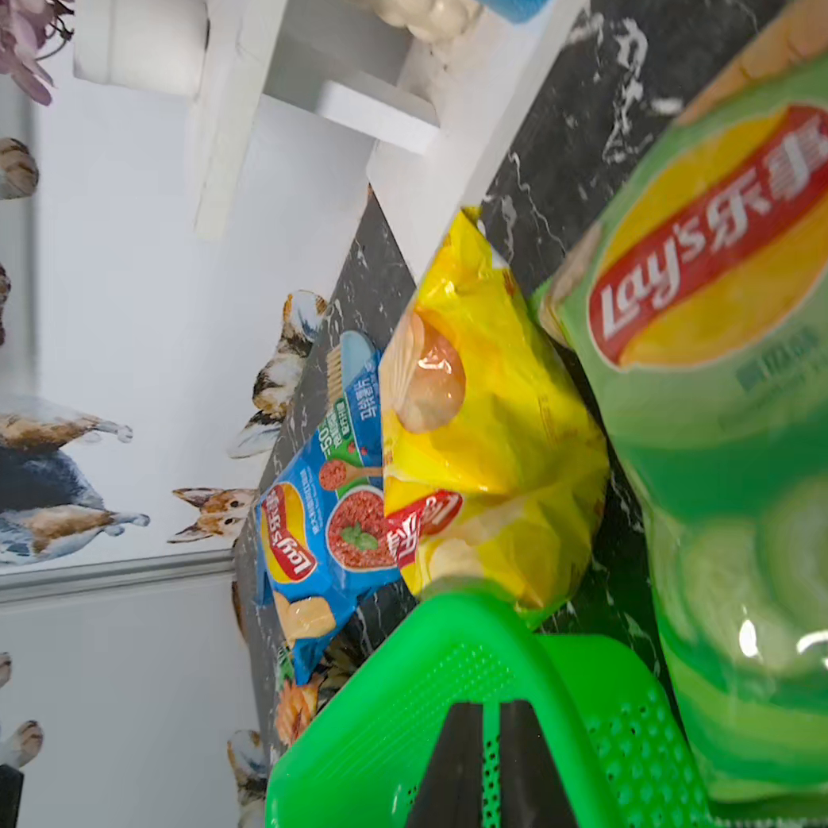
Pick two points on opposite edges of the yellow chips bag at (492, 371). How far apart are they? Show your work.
Physical size ≈ 14.6 cm
Edges: (488, 242), (500, 586)
Size in pixels = sqrt((500 - 488)^2 + (586 - 242)^2) = 344 px
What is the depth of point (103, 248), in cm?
49.0
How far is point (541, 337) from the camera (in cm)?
26.9
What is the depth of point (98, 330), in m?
0.545
